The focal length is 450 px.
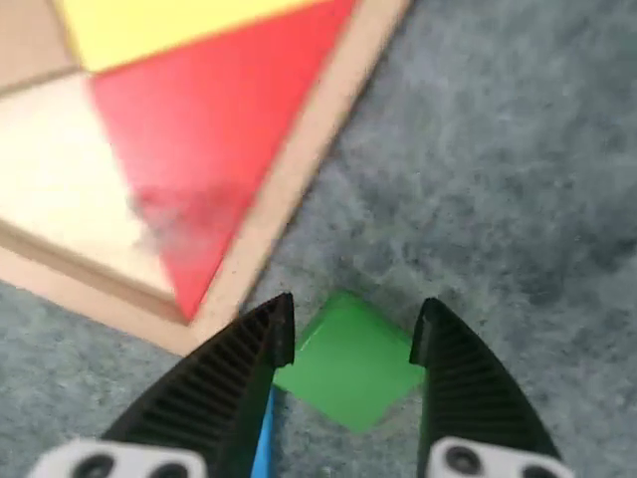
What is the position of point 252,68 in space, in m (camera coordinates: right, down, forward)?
(-0.015, -0.039, 0.108)

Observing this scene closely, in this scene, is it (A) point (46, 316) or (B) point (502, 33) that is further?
(A) point (46, 316)

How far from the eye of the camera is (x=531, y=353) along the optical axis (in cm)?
14.4

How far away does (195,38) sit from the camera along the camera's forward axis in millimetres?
106

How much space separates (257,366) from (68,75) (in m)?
0.084

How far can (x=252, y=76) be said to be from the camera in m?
0.109

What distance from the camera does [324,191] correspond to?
0.419ft

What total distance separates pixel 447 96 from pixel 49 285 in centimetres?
12.0

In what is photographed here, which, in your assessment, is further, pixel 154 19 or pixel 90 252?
pixel 90 252

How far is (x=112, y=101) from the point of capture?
4.34 inches

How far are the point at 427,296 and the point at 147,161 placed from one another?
0.289 ft

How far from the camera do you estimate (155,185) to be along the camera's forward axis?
0.117m

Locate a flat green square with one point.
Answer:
[350,371]

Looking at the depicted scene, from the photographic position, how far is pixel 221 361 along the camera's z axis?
97 mm

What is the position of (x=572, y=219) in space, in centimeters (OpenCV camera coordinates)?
(7.5, -0.4, 13.1)

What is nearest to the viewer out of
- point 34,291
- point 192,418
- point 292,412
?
point 192,418

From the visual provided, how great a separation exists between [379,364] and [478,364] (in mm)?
42

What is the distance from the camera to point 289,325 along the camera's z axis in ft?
0.379
